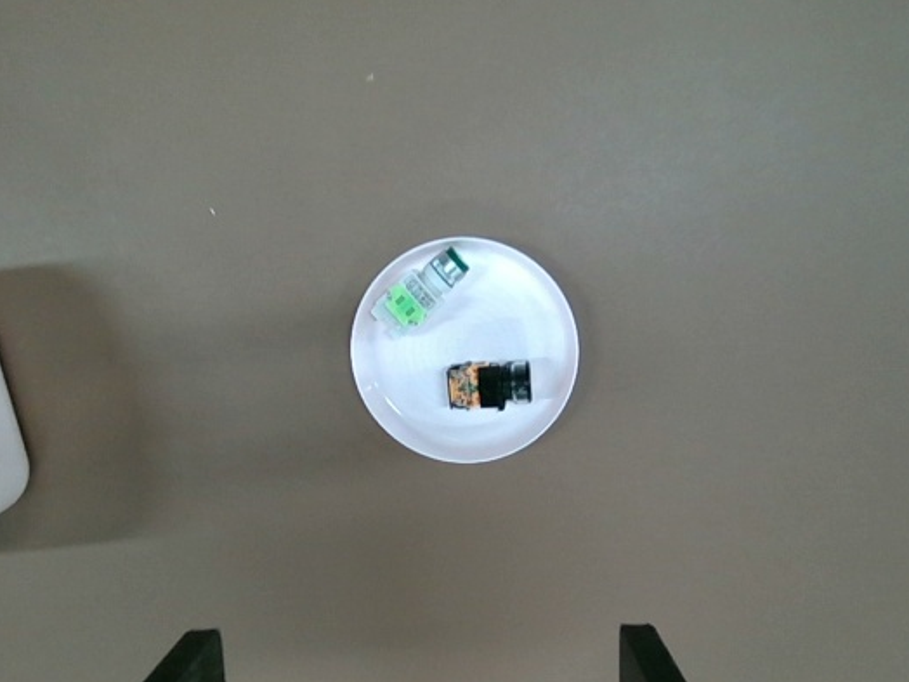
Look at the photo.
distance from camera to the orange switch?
Roughly 536 mm.

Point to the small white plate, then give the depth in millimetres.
(425, 420), 572 mm

